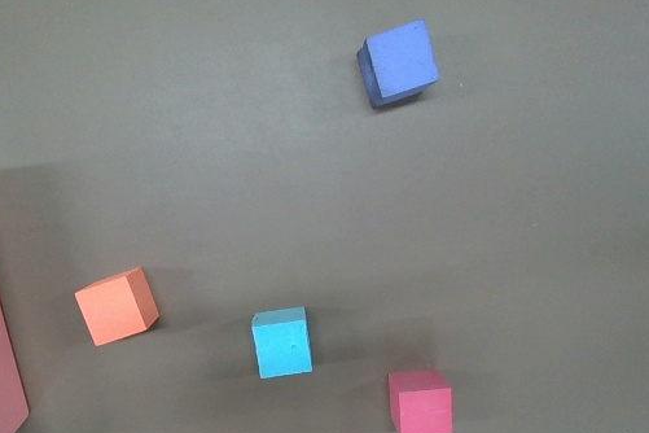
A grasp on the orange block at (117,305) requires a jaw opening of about 0.079 metres.
